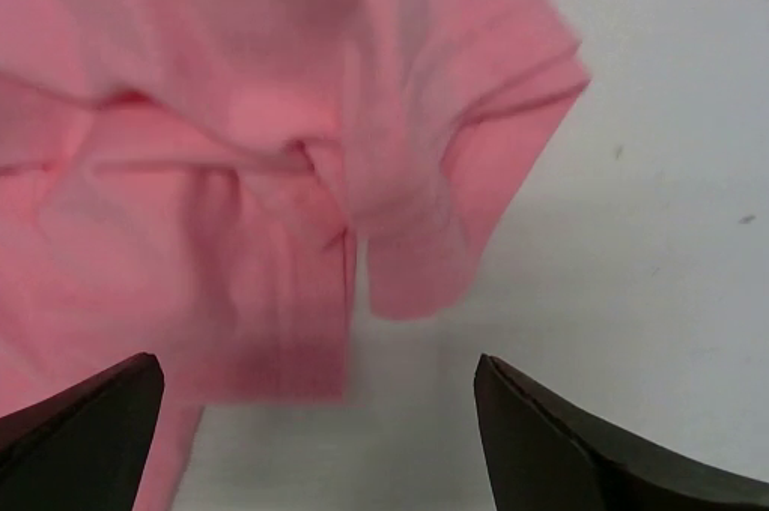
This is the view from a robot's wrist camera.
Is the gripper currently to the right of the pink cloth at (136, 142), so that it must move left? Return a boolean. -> True
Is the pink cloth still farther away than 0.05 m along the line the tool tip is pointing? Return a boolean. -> True
